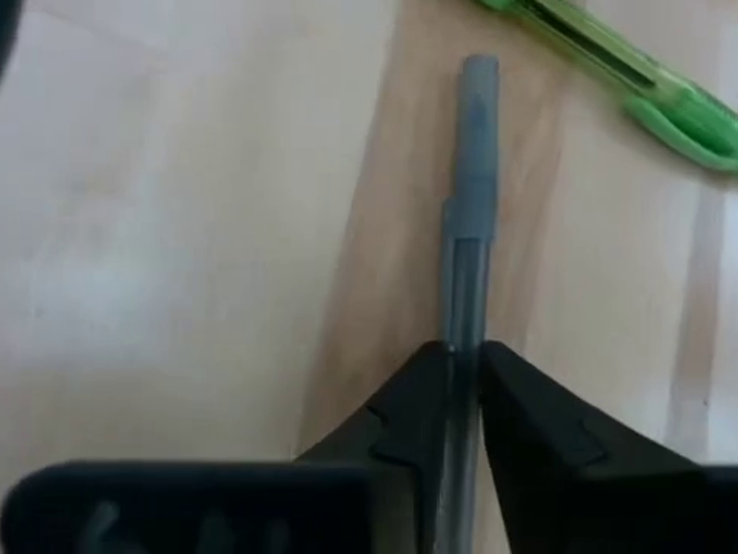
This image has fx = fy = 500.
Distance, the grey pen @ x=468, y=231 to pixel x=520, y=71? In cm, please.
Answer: 3
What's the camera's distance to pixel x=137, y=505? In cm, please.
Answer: 4
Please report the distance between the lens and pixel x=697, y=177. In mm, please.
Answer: 89
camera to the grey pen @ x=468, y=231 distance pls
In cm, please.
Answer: 8
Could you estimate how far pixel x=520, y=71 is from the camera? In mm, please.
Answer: 83
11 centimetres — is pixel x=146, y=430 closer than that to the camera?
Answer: Yes.
